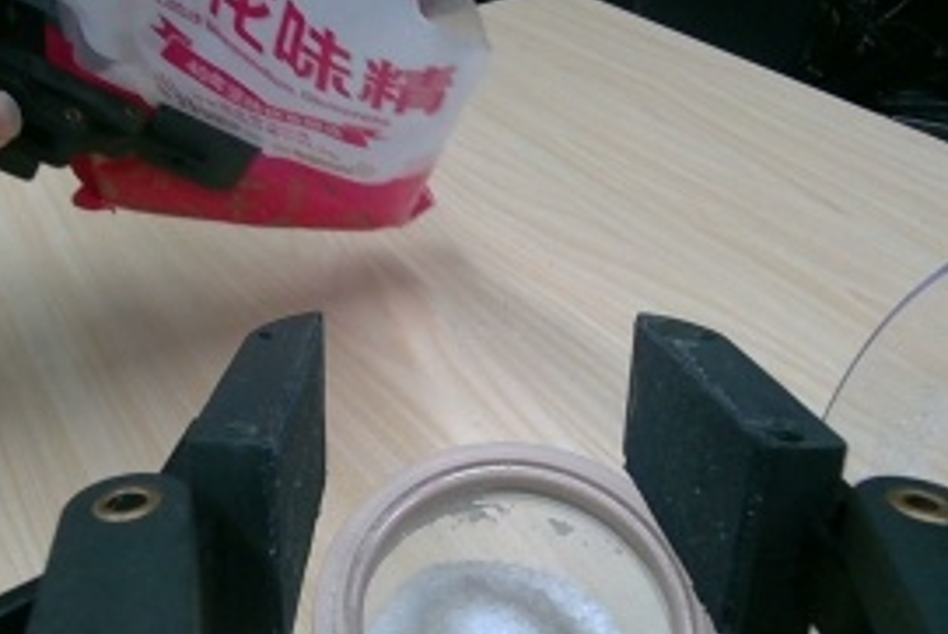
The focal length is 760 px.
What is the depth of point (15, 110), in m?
0.225
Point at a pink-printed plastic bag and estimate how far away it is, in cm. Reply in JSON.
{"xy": [278, 19], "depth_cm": 23.6}
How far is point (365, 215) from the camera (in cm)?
31.5
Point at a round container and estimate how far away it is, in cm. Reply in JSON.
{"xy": [512, 625], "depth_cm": 16.8}
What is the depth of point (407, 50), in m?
0.259
